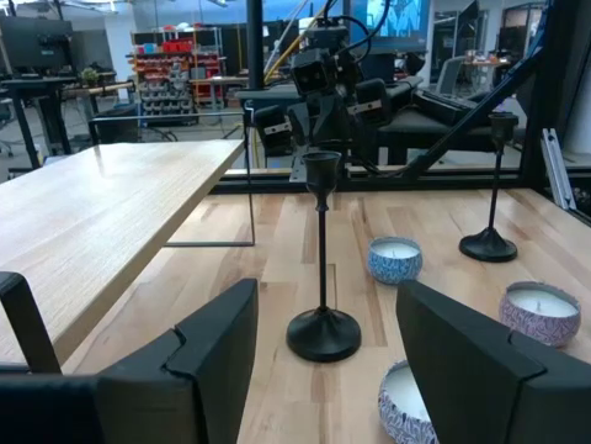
Prompt: What's the camera depth reading for pixel (555, 320)? I need it in metres. Tell me briefly.
Response: Looking through the camera, pixel (555, 320) is about 0.358 m away.

Prompt: quick check: pixel (207, 190) or pixel (31, 236) closer to cam? Tell me briefly.
Response: Between pixel (207, 190) and pixel (31, 236), the one that comes first in depth is pixel (31, 236).

Prompt: What depth would a depth sensor at the camera report for pixel (383, 180)? I need it in metres. Tell me briefly.
Response: Pixel (383, 180) sits 0.830 m from the camera.

Prompt: How much more distant than pixel (144, 241) is pixel (558, 42)? I need it in metres. Tell me briefly.
Response: The depth gap between pixel (144, 241) and the farther pixel (558, 42) is 0.449 m.

Prompt: quick q: pixel (451, 186) under 1.6 m from the cam?
Response: yes

